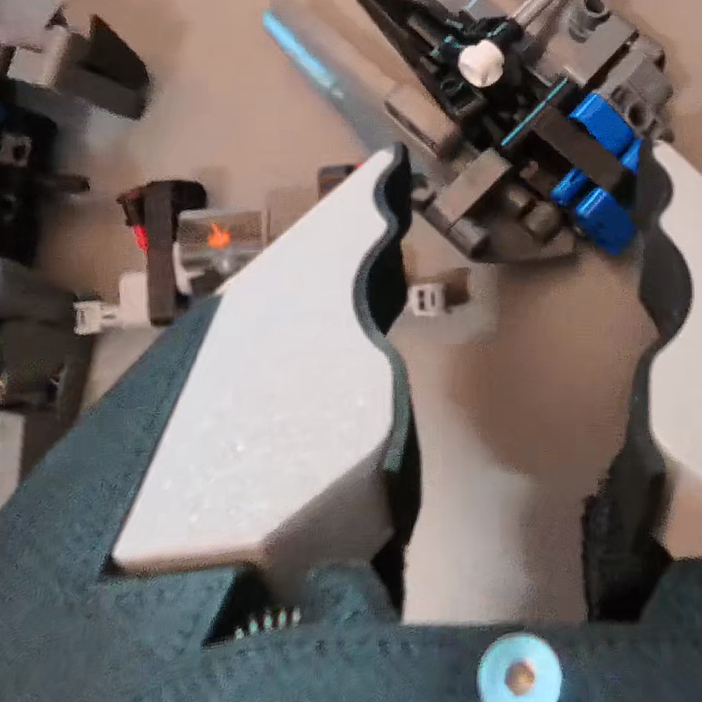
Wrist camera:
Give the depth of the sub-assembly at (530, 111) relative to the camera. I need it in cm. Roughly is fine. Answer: 14 cm.
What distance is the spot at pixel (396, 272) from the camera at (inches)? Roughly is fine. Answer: 4 in.
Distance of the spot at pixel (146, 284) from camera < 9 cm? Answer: No.
